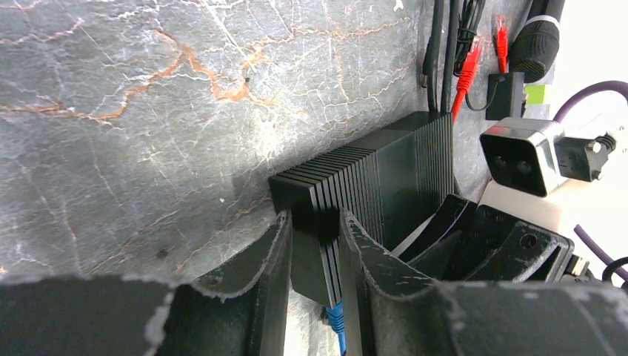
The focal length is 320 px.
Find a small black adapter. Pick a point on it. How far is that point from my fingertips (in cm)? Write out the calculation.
Where the fingertips would meet: at (314, 219), depth ≈ 14.9 cm
Small black adapter: at (504, 81), depth ≈ 32.2 cm
Ahead = object depth - fingertip depth = 32.2 - 14.9 = 17.3 cm
Right of the fingertips ≈ 19.0 cm
Down from the fingertips ≈ -11.7 cm
Total distance = sqrt(ahead^2 + right^2 + down^2) = sqrt(17.3^2 + 19.0^2 + (-11.7)^2) = 28.2 cm
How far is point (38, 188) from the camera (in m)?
0.09
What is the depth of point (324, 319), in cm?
19.4
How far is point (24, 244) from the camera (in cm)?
9.3
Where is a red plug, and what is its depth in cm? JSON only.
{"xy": [469, 67], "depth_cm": 24.2}
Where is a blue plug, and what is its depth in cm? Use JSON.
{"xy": [334, 320], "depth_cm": 18.6}
